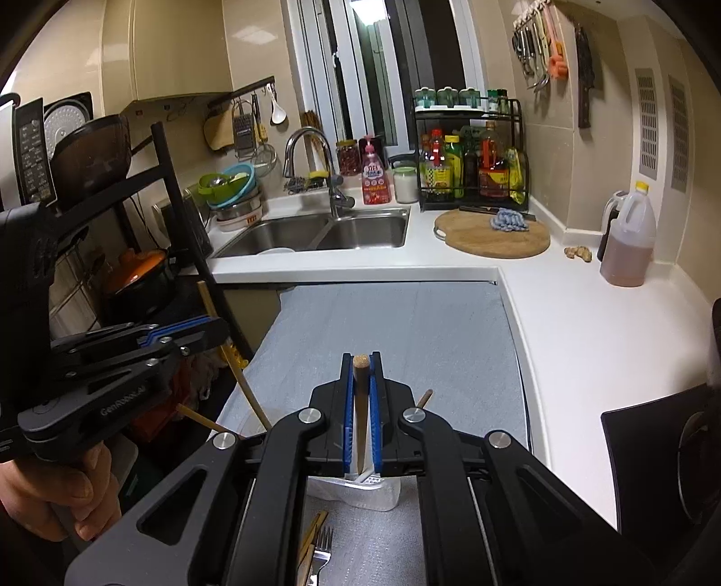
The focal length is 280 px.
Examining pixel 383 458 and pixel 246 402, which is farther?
pixel 246 402

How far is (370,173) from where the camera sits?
998 millimetres

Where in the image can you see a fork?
(321, 557)

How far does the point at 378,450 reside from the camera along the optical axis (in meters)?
0.069

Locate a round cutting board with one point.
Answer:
(491,237)

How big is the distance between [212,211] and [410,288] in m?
1.010

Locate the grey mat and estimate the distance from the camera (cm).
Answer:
(406, 325), 53.5 cm

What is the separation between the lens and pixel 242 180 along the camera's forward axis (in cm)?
99.3

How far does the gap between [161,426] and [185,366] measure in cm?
21.6

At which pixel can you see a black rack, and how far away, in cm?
[170,189], 58.1 cm

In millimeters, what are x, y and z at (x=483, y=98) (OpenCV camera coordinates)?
(421, -673, 703)

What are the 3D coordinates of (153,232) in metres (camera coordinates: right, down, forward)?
(-0.794, -0.240, 0.821)

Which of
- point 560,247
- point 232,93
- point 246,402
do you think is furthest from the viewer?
point 232,93

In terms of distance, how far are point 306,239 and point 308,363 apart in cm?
75.9

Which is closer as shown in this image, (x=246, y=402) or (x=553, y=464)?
(x=553, y=464)

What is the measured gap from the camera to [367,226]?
39.94 inches

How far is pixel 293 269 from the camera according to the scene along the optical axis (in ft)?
2.320

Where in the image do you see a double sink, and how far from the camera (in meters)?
[325, 232], 0.953 meters

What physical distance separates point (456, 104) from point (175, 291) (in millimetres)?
1086

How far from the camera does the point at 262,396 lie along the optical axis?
0.439m

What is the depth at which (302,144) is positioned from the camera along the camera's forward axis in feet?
3.425

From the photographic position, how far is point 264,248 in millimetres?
1177
